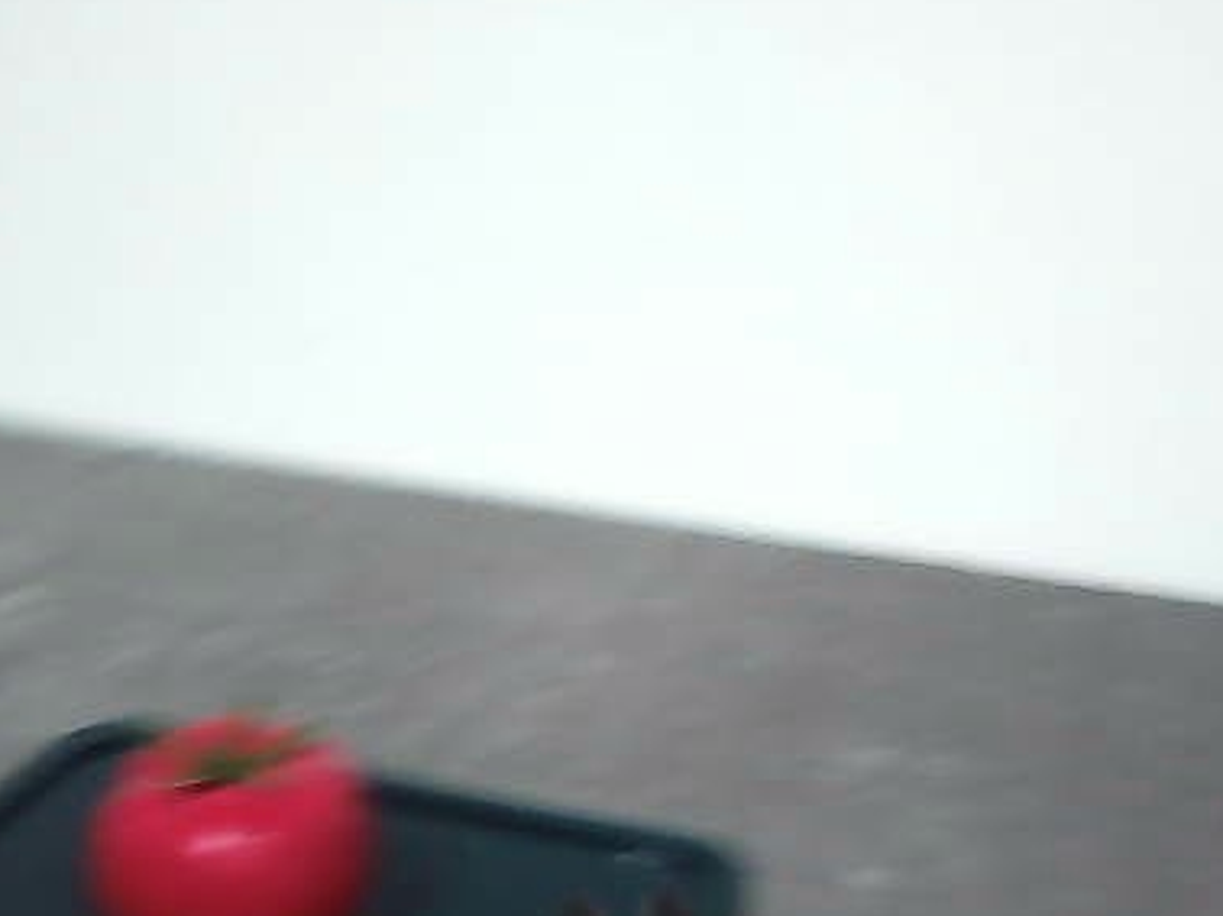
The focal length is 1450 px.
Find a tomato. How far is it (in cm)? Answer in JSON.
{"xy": [228, 846], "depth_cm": 40.8}
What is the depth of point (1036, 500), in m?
0.714
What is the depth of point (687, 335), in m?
0.732
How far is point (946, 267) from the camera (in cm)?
68.1
